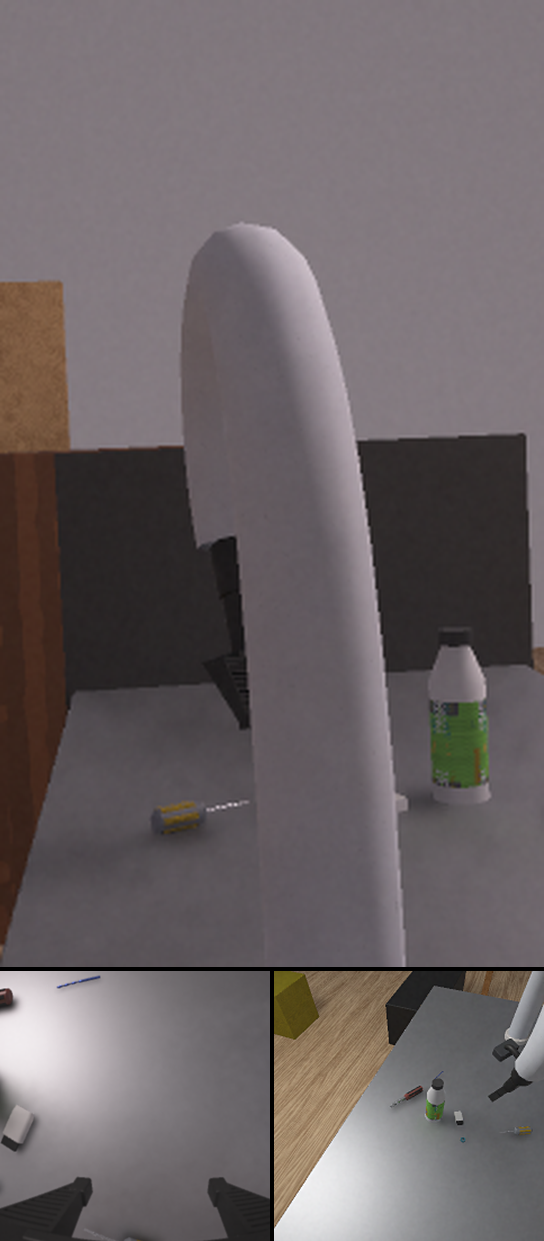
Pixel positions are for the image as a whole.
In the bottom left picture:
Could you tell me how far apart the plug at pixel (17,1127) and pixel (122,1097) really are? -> ~11.2 centimeters
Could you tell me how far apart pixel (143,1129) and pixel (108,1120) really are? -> ~3.6 centimeters
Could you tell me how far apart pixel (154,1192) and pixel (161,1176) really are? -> ~1.8 centimeters
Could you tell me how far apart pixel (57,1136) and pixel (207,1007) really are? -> ~24.0 centimeters
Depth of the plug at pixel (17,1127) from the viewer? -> ~19.0 centimeters
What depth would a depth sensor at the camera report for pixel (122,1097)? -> ~22.0 centimeters
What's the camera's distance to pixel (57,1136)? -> ~20.6 centimeters
